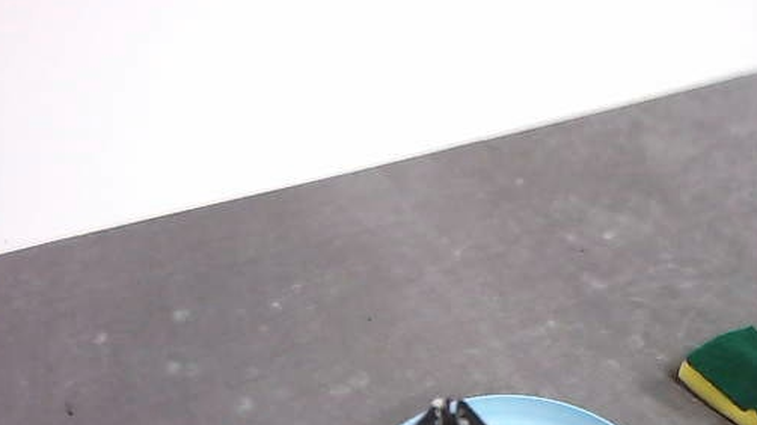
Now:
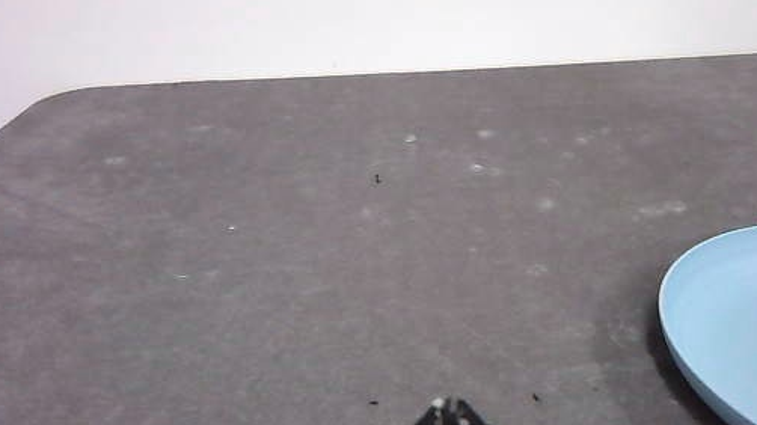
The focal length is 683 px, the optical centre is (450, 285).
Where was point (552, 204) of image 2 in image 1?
[250, 406]
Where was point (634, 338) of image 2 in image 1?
out of view
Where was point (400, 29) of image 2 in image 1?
[70, 198]
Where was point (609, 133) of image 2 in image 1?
[300, 293]
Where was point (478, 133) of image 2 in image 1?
[173, 317]
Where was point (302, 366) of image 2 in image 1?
out of view
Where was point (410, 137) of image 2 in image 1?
[100, 339]
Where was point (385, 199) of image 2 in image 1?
out of view
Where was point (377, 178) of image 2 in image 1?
[68, 411]
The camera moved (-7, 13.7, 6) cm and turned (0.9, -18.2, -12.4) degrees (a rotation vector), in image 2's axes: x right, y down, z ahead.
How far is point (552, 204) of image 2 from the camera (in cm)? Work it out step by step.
Match in image 1: (250, 406)
Lens distortion: small
Without the rotation = (250, 406) rotated by (-0.9, 18.2, 12.4) degrees = (449, 390)
Parallax in y = 390 − 204 = 186 px
Pixels from centre = 390 − 285 = 105 px
Depth = (focal length × move down − pixels from centre × move ahead) ÷ parallax = (683 × 13.7 − 105 × 6) ÷ 186 = (9357.1 − 630) ÷ 186 = 8727.1 ÷ 186 = 46.9 cm
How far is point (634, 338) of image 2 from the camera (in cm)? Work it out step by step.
Match in image 1: out of view, so can't triangulate
Estimated depth ≈ 34.1 cm
